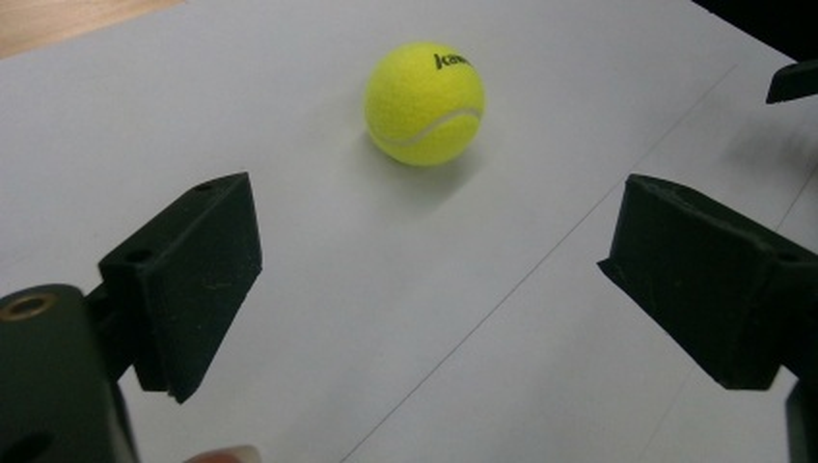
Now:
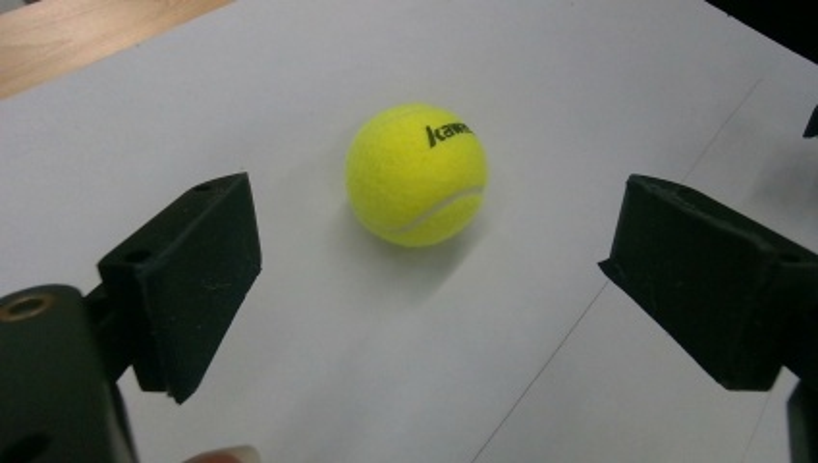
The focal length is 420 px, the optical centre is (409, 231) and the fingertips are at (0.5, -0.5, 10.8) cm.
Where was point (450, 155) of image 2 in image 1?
[453, 77]
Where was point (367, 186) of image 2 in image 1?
[383, 101]
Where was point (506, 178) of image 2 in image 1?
[503, 126]
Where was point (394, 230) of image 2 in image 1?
[404, 142]
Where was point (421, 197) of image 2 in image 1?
[428, 109]
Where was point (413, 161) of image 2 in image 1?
[423, 79]
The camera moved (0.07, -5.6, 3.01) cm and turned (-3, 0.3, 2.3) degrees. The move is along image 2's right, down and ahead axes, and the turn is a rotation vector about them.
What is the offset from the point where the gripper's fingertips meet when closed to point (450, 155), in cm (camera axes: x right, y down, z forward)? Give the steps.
Same point in image 1: (453, 77)
Lens distortion: small
Corrected for the turn = (453, 77) rotated by (3, -0.3, -2.3) degrees = (445, 50)
Disparity in y = 50 − 155 = -105 px
Pixels from centre = 50 − 231 = -181 px
Depth = (focal length × move down − pixels from centre × move ahead) / disparity = (420 × (-5.6) − (-181) × 3.01) / (-105) = (-2352 − (-544.81)) / (-105) = -1807.19 / (-105) = 17.2 cm
Right of the camera = (x − centre x) × depth / focal length = (450 − 409) × 17.2 / 420 = 1.7 cm
Down from the camera = (y − centre y) × depth / focal length = (155 − 231) × 17.2 / 420 = -3.1 cm
From the fingertips = (right, down, depth) − fingertips = (1.7, -3.1, 17.2) − (0.5, -0.5, 10.8) = (1.2, -2.6, 6.4) cm
Between the fingers? no
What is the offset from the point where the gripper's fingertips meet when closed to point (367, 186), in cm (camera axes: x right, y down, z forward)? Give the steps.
Same point in image 1: (383, 101)
Lens distortion: small
Corrected for the turn = (383, 101) rotated by (3, -0.3, -2.3) degrees = (375, 78)
Disparity in y = 78 − 186 = -108 px
Pixels from centre = 78 − 231 = -153 px
Depth = (focal length × move down − pixels from centre × move ahead) / disparity = (420 × (-5.6) − (-153) × 3.01) / (-108) = (-2352 − (-460.53)) / (-108) = -1891.47 / (-108) = 17.5 cm
Right of the camera = (x − centre x) × depth / focal length = (367 − 409) × 17.5 / 420 = -1.8 cm
Down from the camera = (y − centre y) × depth / focal length = (186 − 231) × 17.5 / 420 = -1.9 cm
From the fingertips = (right, down, depth) − fingertips = (-1.8, -1.9, 17.5) − (0.5, -0.5, 10.8) = (-2.3, -1.4, 6.7) cm
Between the fingers? no
